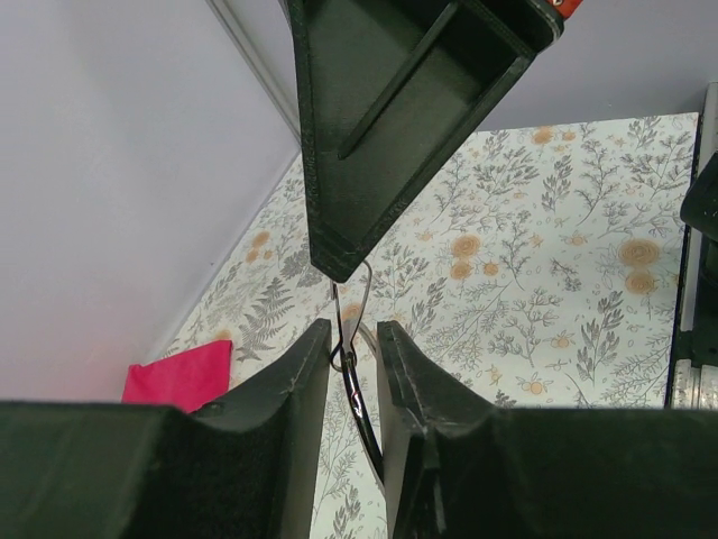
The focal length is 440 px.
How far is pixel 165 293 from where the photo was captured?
77.4cm

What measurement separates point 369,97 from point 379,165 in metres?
0.019

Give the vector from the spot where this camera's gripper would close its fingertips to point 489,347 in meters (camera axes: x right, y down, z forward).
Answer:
(0.149, 0.063, 0.344)

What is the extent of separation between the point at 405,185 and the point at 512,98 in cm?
68.6

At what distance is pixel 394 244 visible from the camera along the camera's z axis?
0.661 m

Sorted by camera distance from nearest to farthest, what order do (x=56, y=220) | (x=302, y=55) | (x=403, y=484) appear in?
(x=403, y=484)
(x=302, y=55)
(x=56, y=220)

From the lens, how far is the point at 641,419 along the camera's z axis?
33 millimetres

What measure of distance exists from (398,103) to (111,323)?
72.8 centimetres

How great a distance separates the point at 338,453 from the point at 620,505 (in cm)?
50.6

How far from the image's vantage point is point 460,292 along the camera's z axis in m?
0.555

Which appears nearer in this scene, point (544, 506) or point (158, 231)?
point (544, 506)

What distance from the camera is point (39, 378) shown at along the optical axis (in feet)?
2.059

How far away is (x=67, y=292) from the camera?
64.6cm

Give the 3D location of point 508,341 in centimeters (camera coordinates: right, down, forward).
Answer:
(16.4, 7.4, 48.7)

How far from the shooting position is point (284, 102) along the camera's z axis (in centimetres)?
92.9

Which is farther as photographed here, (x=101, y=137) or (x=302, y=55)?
(x=101, y=137)

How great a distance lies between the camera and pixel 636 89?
62.3cm

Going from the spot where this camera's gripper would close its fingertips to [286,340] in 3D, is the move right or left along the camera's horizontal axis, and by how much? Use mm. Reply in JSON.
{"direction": "left", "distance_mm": 106}

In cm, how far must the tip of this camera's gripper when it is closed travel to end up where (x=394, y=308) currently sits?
44.1

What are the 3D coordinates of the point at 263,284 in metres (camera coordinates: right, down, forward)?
(-0.168, 0.015, 0.742)

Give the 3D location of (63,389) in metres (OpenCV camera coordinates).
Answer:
(-0.453, 0.172, 0.654)

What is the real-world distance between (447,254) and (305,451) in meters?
0.536

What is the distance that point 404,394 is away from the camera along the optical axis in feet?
0.275

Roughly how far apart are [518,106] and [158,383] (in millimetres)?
732

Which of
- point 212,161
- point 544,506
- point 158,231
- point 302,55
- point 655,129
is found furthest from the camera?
point 212,161

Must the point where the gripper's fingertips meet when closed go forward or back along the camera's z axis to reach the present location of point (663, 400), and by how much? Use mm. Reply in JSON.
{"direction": "forward", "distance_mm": 241}

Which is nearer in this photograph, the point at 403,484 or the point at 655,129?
the point at 403,484
